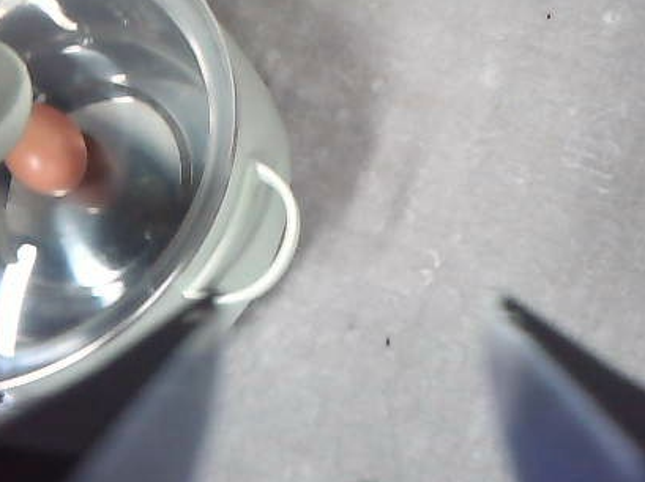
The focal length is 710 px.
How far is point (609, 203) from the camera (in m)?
0.433
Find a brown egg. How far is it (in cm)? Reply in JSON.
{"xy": [48, 153], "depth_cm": 38.5}
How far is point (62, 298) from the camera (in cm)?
41.2
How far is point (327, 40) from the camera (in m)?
0.485
